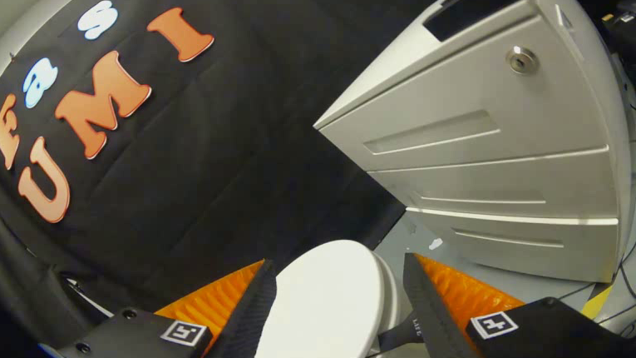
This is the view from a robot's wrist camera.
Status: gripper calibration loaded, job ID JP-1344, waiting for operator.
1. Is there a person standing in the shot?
No, nobody is visible in the shot.
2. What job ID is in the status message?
The job ID is JP-1344.
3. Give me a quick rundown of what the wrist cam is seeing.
The view is tilted, with a gripper with orange ribbed fingers and black-and-white markers at the bottom, around a white round-topped object. A pale drawer cabinet stands on the right, and a black cloth with orange and light blue letters hangs behind on the left.
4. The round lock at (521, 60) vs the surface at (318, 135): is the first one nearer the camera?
Yes.
